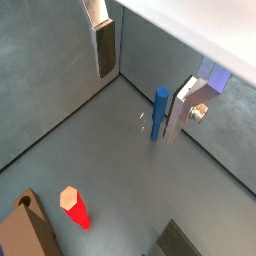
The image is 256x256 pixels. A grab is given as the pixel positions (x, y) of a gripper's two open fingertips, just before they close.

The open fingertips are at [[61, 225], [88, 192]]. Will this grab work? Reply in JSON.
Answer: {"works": true}

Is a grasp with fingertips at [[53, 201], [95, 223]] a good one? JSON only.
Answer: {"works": true}

